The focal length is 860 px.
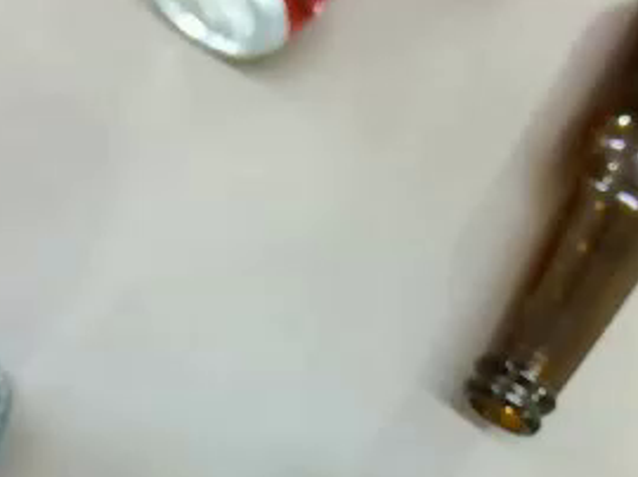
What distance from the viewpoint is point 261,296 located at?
0.259 metres

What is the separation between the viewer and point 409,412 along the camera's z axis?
10.24 inches

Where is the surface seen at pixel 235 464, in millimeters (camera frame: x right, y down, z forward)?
(-24, 65, 245)

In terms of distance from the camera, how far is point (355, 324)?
0.863ft

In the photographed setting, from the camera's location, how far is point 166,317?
0.251m

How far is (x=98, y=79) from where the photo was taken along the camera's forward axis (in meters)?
0.264

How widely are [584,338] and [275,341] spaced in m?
0.091

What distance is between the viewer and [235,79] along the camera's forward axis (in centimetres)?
27.4

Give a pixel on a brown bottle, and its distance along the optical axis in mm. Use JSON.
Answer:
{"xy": [629, 175], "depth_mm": 248}

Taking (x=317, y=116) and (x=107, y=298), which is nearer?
(x=107, y=298)

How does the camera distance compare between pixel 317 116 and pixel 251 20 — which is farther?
pixel 317 116

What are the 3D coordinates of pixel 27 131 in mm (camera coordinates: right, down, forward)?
(-89, -35, 255)

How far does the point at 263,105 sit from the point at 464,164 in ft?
0.225

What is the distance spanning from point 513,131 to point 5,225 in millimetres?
169

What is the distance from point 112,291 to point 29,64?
3.10 inches

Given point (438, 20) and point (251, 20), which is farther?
point (438, 20)

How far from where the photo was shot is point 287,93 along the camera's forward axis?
277mm

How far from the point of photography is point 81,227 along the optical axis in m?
0.251
